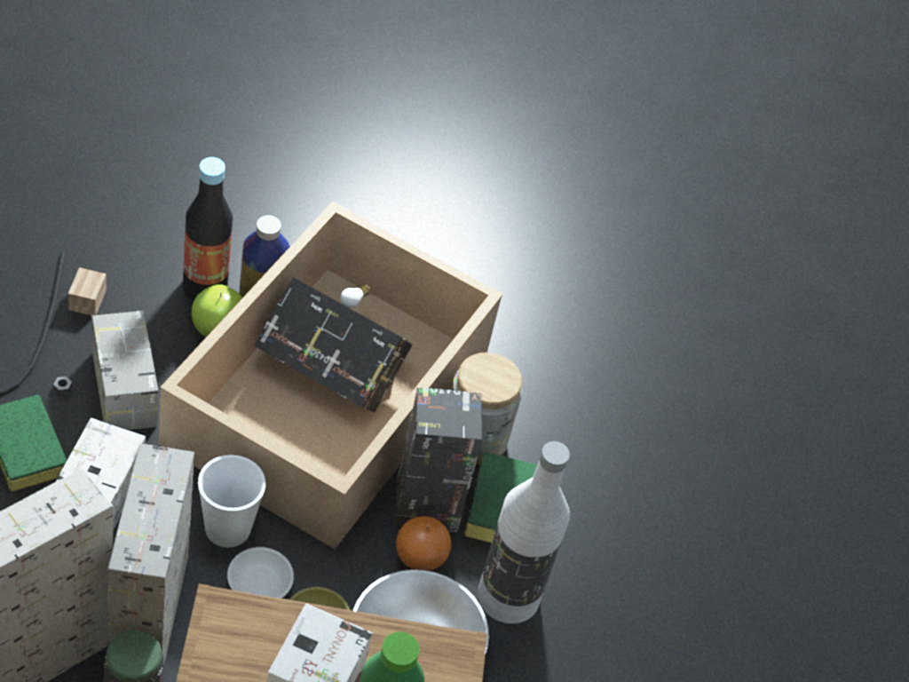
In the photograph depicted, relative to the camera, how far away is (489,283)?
2484 mm

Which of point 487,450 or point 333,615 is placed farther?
point 487,450

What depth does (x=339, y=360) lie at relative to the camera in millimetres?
2259

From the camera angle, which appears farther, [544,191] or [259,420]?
[544,191]

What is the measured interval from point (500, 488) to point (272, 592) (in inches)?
12.27

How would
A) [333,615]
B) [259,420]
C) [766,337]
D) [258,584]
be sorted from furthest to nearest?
1. [766,337]
2. [259,420]
3. [258,584]
4. [333,615]

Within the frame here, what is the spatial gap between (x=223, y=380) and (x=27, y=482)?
0.280 metres

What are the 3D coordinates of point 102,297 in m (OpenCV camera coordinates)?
(-0.462, -0.058, 2.364)

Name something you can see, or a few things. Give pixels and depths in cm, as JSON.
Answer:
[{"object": "bottle", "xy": [208, 233], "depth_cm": 228.0}]

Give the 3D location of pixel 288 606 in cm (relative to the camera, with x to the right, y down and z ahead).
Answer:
(-15.1, 24.2, 163.9)

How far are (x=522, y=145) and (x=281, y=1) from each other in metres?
0.452

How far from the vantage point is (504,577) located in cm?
208.3

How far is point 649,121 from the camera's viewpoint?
8.975 ft

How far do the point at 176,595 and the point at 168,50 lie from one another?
959 mm

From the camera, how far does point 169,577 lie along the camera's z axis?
1.918 metres

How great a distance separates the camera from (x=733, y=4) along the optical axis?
2.939 metres

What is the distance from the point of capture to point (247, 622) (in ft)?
5.325

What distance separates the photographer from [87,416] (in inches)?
88.55
